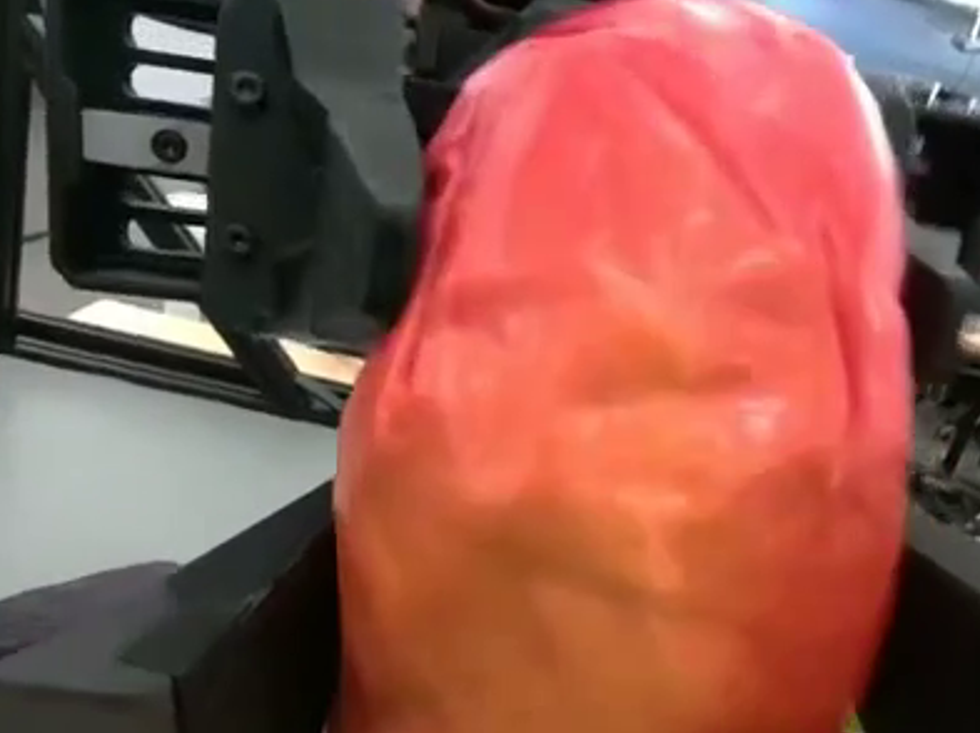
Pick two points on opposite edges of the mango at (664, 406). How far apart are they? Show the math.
True span ≈ 5.5 cm
Edges: (352, 398), (911, 413)
Span in pixels = √((911 − 352)² + (413 − 398)²) = 559 px
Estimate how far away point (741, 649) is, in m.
0.071
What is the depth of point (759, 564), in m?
0.071
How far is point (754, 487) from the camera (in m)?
0.070
